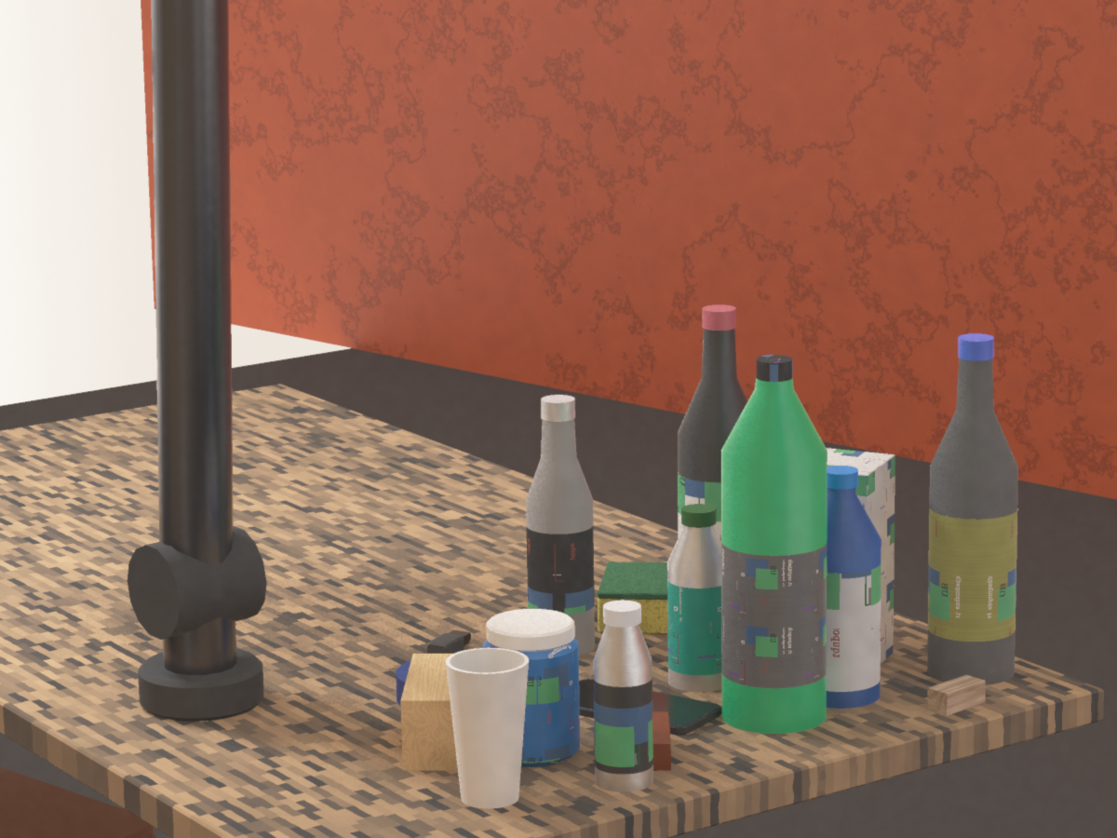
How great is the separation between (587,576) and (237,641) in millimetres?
331

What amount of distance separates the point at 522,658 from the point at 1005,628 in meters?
0.495

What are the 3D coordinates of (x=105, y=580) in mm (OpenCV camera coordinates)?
(-438, 156, 3306)

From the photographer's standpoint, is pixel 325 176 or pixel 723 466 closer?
pixel 723 466

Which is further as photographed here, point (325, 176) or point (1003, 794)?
point (325, 176)

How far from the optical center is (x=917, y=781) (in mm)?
5137

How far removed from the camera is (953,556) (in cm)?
294.1

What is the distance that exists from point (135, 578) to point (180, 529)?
7.1 cm

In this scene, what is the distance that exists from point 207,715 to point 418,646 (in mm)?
263

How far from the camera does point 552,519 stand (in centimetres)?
302.4

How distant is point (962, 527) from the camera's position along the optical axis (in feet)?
9.617

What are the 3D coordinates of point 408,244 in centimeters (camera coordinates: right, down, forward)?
(-34.4, -39.9, 780.7)

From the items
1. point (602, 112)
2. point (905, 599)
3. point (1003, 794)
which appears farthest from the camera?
point (602, 112)

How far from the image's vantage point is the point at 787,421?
2.804 meters

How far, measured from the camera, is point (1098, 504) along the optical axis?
660.7 centimetres

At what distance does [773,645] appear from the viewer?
2832 millimetres

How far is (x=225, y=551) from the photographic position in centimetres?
289.9
